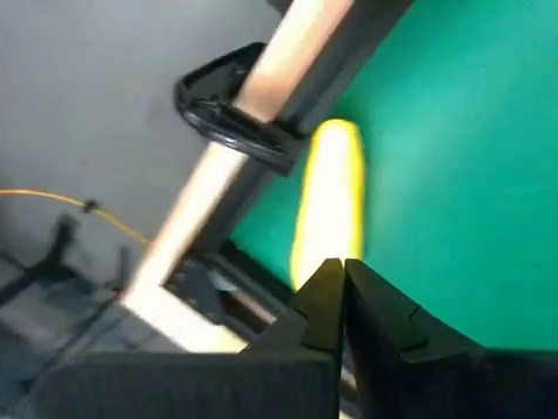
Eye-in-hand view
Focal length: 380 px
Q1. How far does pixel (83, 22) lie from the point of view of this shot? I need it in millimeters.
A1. 1270

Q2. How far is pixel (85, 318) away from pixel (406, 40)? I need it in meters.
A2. 2.612

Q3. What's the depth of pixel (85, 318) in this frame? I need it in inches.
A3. 93.0

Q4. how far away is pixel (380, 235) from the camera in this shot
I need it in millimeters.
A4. 240

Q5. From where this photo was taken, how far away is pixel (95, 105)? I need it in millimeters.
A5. 1433

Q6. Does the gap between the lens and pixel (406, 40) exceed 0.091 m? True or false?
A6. true

